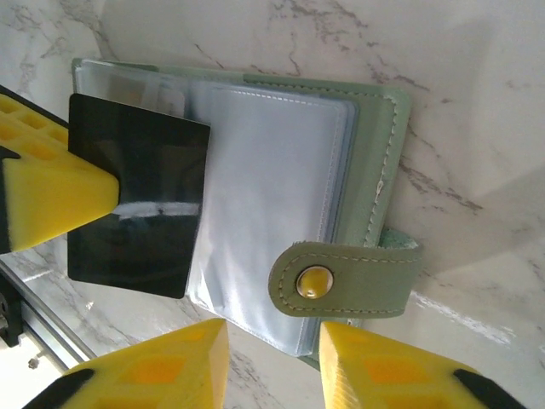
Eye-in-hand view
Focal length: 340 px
[request] What's the z-distance of the dark card located at column 157, row 205 from the camera? No need to be exact.
[reply] Approximately 138 millimetres
[request] What's the z-distance of the strap located at column 349, row 279 from the camera? No need to be exact.
[reply] Approximately 91 millimetres
[request] What's the z-distance of the spot at pixel column 366, row 107 from the camera? No need to be exact.
[reply] Approximately 101 millimetres
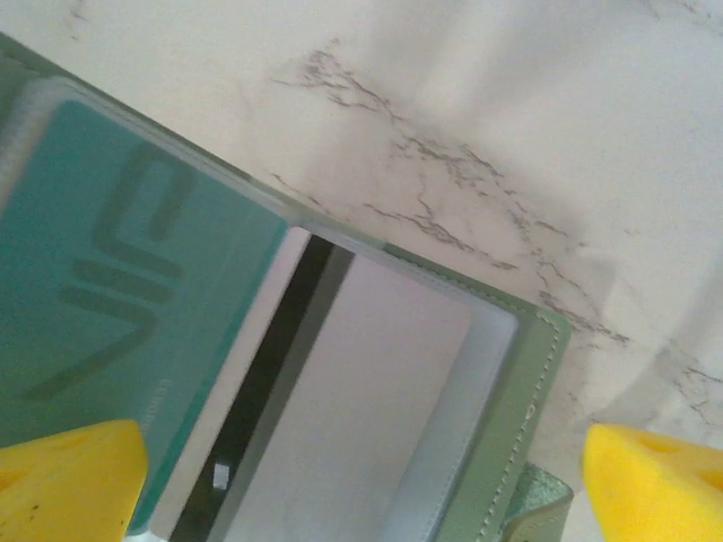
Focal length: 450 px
[request] What's the z-distance of the spot at pixel column 328, row 491 from the camera? No need to be exact.
[reply] Approximately 112 millimetres
[request] What's the z-distance of the pale panel located at column 373, row 395 from the camera? No need to be exact.
[reply] Approximately 113 millimetres
[request] What's the z-distance of the spot at pixel column 575, row 339 from the camera? No need to be exact.
[reply] Approximately 129 millimetres
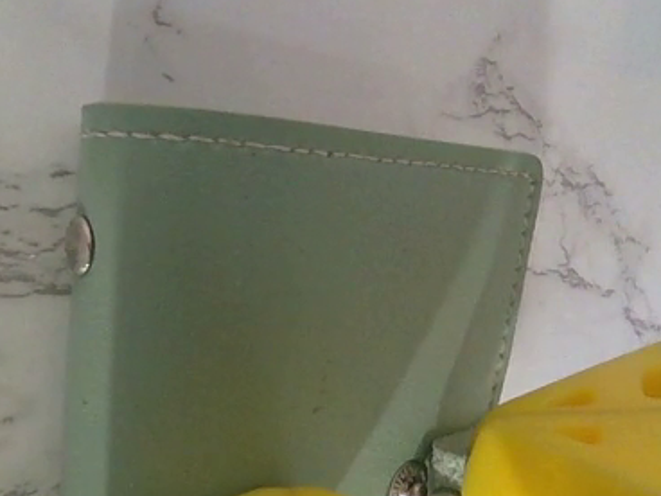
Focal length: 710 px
[request] What's the z-distance of the spot at pixel column 313, row 376 from the camera? No need to be exact.
[reply] Approximately 92 millimetres
[request] What's the z-distance of the metal snap located at column 81, row 239 from the camera? No need to be exact.
[reply] Approximately 77 millimetres
[request] What's the z-distance of the card holder located at column 284, row 329 from the camera? No need to be exact.
[reply] Approximately 88 millimetres
